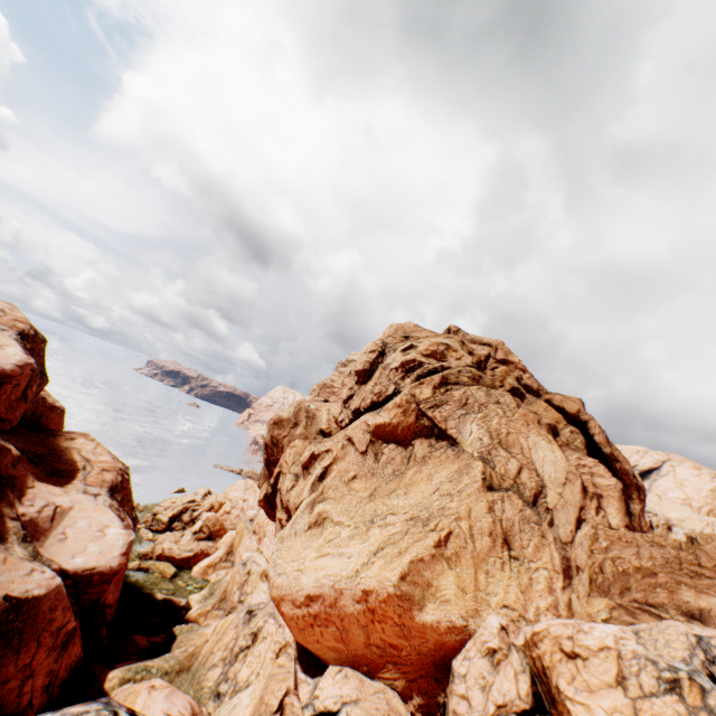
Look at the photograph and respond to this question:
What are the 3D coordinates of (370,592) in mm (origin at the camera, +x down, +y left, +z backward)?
(11989, -658, -18312)

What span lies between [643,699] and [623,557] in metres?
9.99

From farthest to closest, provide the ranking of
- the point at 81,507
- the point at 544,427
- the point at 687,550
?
the point at 544,427
the point at 81,507
the point at 687,550

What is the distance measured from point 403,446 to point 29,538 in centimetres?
2365

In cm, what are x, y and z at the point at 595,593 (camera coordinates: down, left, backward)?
(1416, -1430, -2153)

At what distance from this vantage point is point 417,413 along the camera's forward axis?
27.2 meters

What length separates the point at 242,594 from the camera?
34.3 m

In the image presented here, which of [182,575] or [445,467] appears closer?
[445,467]

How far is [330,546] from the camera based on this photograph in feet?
69.5

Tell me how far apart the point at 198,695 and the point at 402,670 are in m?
11.2

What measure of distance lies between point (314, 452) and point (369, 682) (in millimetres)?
13379

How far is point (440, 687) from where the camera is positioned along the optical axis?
18297 mm

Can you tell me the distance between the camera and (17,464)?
2386cm

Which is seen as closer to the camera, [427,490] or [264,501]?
[427,490]

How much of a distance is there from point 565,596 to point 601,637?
214 inches

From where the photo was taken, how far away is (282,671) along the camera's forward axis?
19.0m

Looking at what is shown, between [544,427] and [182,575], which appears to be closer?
[544,427]

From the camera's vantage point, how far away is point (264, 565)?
1391 inches

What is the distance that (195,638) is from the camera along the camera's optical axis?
25.7 metres

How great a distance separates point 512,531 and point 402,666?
31.3ft

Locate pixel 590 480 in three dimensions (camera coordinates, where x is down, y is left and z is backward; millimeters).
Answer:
(9373, -17761, -27391)

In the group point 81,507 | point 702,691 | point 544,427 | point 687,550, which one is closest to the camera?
point 702,691

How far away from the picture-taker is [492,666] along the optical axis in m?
16.4
